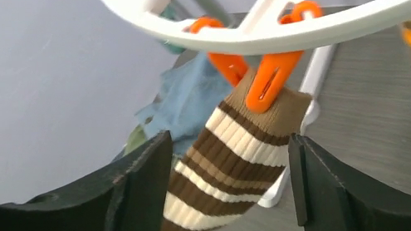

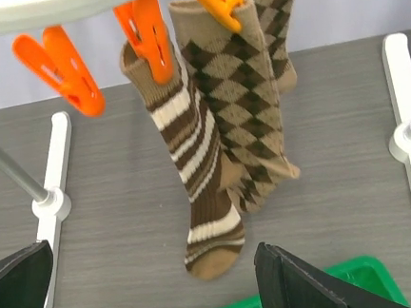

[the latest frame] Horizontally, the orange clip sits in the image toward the left.
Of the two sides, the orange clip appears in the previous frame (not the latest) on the right.
